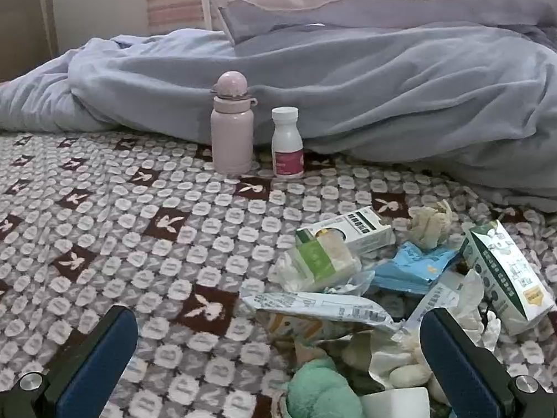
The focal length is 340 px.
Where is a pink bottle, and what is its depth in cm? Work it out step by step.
Location: (232, 105)
Opposite edges: (210, 121), (253, 124)
Span in the image = sqrt((253 - 210)^2 + (124 - 121)^2) = 43 px
Real span ≈ 6.6 cm
Distance = focal length * real span / span in the image = 340 * 6.6 / 43 = 52.2 cm
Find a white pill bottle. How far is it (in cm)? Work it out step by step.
Location: (287, 150)
Opposite edges: (284, 106), (289, 178)
Span in the image = sqrt((289 - 284)^2 + (178 - 106)^2) = 72 px
Real span ≈ 11.1 cm
Distance = focal length * real span / span in the image = 340 * 11.1 / 72 = 52.4 cm
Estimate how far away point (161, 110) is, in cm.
60.9
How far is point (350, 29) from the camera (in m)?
0.512
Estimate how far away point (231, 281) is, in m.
0.363
